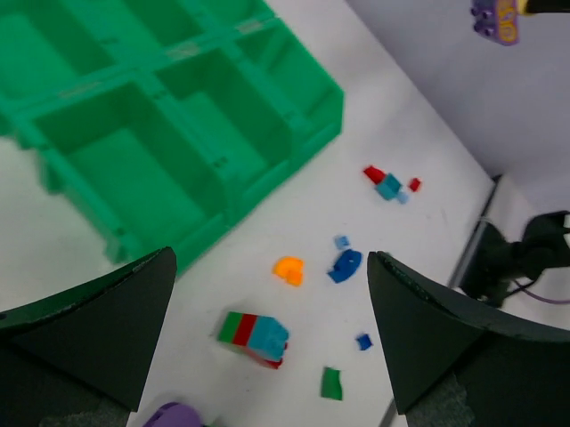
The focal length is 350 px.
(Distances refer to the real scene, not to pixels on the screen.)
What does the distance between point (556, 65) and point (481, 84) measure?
12.4cm

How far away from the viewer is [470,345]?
0.069 meters

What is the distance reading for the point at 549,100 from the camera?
67.8 cm

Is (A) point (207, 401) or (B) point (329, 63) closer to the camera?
(A) point (207, 401)

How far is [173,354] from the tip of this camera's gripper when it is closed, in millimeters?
239

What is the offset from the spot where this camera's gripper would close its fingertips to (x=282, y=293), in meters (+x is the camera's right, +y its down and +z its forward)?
(0.005, 0.074, 0.266)

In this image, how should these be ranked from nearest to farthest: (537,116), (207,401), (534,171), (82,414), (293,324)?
(82,414)
(207,401)
(293,324)
(537,116)
(534,171)

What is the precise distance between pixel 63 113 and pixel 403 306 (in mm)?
316

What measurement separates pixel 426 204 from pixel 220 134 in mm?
388

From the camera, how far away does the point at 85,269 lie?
0.323 metres

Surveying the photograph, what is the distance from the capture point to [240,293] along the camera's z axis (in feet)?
1.277

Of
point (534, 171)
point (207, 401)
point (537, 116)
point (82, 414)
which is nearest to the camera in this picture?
point (82, 414)

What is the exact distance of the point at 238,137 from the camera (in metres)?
0.466

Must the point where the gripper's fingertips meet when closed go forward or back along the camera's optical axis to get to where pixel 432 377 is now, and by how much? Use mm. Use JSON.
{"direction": "back", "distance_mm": 63}

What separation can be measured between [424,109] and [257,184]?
0.520 m

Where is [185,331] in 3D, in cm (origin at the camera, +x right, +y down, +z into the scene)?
(-9.8, 11.5, 34.6)

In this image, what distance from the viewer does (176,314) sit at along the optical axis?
34.8 cm

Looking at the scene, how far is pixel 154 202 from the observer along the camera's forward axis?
0.378 metres

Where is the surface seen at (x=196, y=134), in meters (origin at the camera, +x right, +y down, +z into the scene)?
(-0.087, -0.080, 0.345)

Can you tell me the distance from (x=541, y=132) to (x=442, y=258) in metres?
0.384

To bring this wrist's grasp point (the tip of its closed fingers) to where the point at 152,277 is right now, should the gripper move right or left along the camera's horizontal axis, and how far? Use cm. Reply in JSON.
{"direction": "left", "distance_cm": 4.1}

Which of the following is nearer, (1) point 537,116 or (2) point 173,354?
(2) point 173,354

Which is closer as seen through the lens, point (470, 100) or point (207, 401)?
point (207, 401)

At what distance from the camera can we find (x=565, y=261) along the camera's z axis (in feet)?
1.643

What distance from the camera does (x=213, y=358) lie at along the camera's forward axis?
0.349 m

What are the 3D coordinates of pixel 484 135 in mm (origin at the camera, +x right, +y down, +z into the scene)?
(454, -181, 780)

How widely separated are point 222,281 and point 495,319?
1.087 feet
